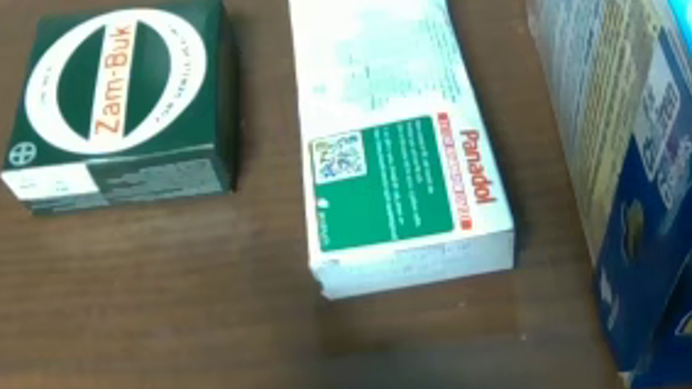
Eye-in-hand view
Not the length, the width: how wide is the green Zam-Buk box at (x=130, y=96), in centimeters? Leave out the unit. 6.3
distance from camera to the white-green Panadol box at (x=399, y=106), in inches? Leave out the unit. 8.4
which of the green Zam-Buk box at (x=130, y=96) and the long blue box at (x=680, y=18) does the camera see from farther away green Zam-Buk box
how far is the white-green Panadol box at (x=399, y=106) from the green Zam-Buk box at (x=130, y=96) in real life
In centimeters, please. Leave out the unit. 8.0
